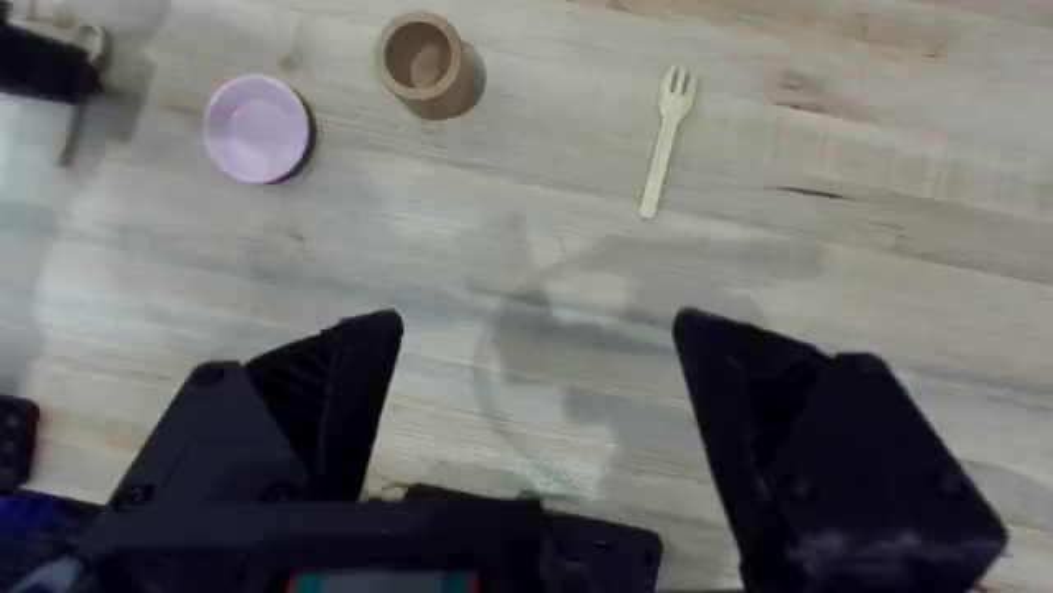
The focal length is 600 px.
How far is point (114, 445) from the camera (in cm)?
47.2
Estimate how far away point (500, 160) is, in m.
0.452
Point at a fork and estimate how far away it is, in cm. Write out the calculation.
Position in the image: (678, 89)
Edges: (653, 216), (682, 67)
Apparent size = sqrt((682 - 653)^2 + (216 - 67)^2) = 152 px
Physical size ≈ 11.1 cm
Distance from the camera = focal length * physical size / apparent size = 600 * 11.1 / 152 = 43.8 cm
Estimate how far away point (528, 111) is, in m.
0.449
